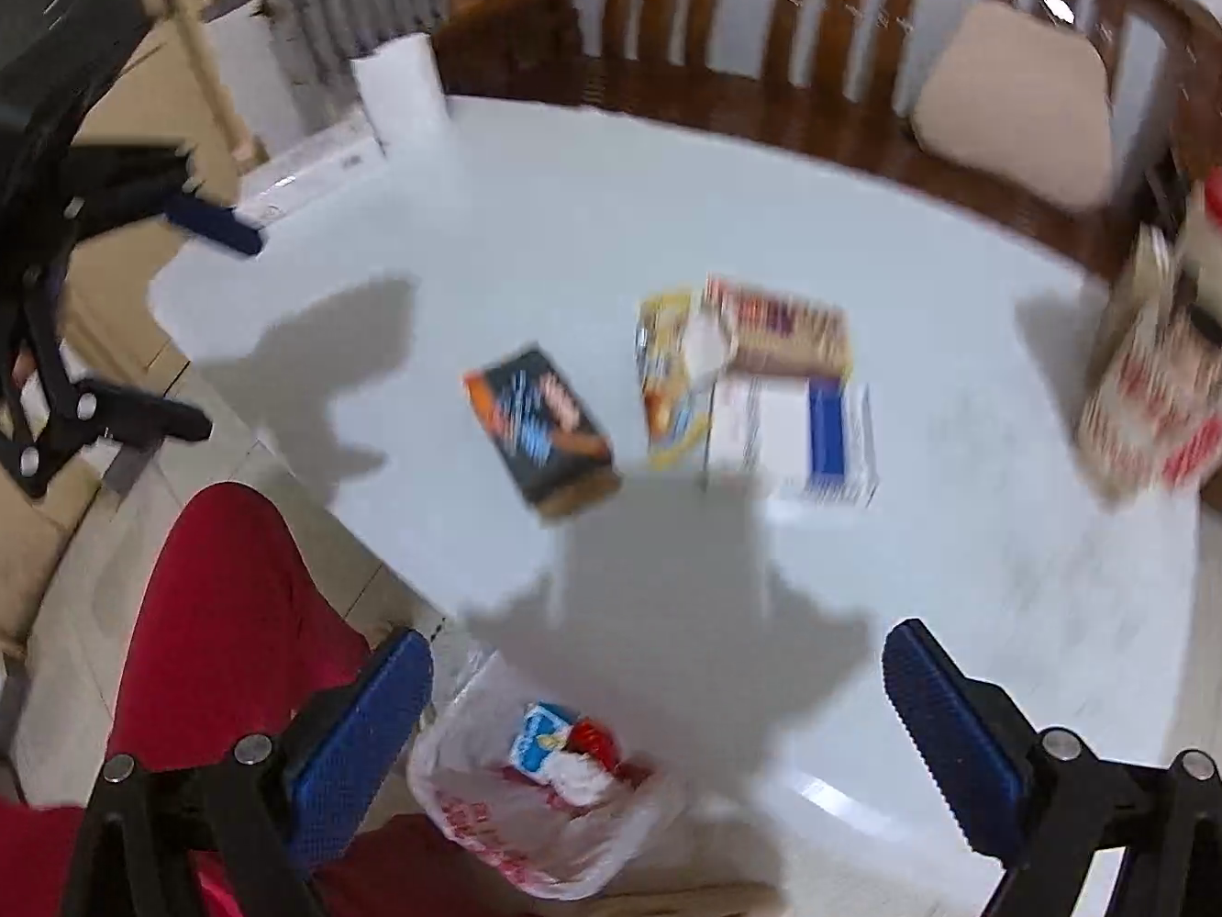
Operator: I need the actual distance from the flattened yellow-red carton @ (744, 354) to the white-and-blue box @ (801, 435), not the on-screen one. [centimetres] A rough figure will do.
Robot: roughly 5 cm
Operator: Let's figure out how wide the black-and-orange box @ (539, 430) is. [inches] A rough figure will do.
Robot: roughly 2 in
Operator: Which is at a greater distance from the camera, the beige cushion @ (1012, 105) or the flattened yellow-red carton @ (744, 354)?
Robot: the beige cushion
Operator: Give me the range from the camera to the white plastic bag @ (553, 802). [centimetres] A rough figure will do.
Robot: roughly 61 cm
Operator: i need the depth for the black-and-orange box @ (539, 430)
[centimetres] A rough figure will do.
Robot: roughly 28 cm
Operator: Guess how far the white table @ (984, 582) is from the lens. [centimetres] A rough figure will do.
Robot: roughly 25 cm
